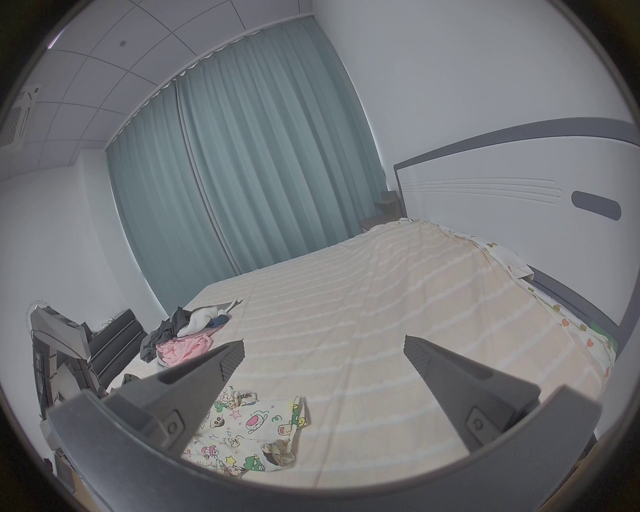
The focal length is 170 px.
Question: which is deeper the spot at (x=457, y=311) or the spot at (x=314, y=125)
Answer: The spot at (x=314, y=125)

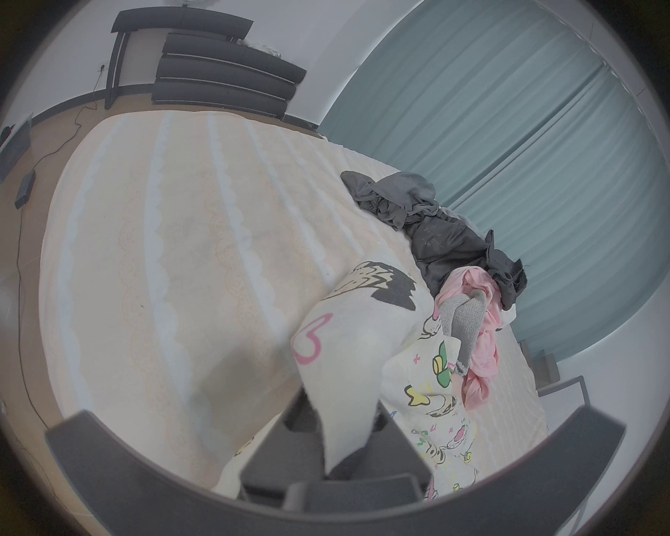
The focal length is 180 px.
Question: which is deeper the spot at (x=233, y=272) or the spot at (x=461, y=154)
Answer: The spot at (x=461, y=154)

